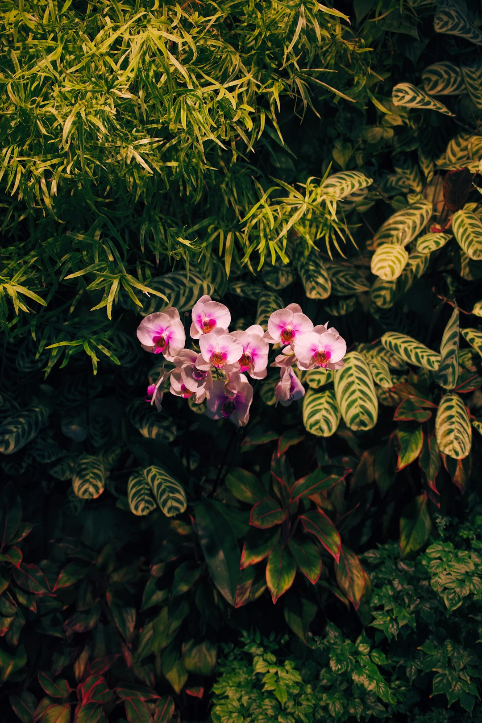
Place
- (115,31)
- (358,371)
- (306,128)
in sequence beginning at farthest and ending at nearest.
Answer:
(306,128) > (358,371) > (115,31)

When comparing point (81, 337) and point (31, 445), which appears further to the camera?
point (31, 445)

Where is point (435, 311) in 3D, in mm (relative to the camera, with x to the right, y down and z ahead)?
(671, -171, 1822)

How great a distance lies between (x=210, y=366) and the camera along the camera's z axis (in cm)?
119

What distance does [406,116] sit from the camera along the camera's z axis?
1.82m

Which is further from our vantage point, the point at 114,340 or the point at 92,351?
the point at 114,340

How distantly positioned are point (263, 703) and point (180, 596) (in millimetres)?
379

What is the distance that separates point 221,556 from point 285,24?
148 cm

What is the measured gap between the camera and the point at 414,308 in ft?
6.77

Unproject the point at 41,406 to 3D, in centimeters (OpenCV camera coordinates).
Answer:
(-65, 15, 173)

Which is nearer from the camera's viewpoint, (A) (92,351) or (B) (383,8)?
(A) (92,351)

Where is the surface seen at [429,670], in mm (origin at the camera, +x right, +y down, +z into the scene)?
(503, 825, 1414)

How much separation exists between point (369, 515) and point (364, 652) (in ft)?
1.47

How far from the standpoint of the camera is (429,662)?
4.67 ft

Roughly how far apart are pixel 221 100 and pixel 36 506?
4.88ft

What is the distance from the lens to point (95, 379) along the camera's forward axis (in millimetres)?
1894

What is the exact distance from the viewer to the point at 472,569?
1.45 m

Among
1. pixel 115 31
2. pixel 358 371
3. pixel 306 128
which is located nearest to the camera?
pixel 115 31

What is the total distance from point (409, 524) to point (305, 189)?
119cm

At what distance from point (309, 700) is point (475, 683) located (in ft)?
1.50

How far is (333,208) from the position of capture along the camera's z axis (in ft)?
5.08

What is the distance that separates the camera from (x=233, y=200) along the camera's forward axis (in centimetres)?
158

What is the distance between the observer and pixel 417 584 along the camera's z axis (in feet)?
5.11
